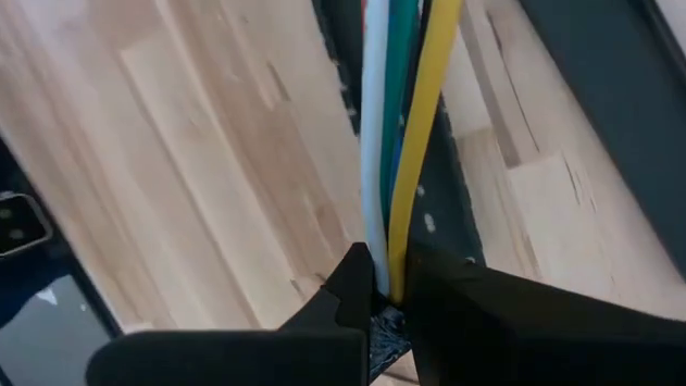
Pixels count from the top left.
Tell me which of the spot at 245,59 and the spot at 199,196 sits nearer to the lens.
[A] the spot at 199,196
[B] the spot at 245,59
[B] the spot at 245,59
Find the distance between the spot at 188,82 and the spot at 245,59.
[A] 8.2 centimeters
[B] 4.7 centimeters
[B] 4.7 centimeters
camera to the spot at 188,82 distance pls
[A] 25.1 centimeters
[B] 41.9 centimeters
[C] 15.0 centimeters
[A] 25.1 centimeters
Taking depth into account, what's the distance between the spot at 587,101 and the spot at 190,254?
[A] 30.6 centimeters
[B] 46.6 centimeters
[A] 30.6 centimeters
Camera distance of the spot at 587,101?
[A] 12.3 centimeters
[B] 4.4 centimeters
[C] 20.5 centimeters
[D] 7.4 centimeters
[C] 20.5 centimeters
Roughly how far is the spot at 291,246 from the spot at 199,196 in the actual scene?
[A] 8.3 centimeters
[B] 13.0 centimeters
[A] 8.3 centimeters
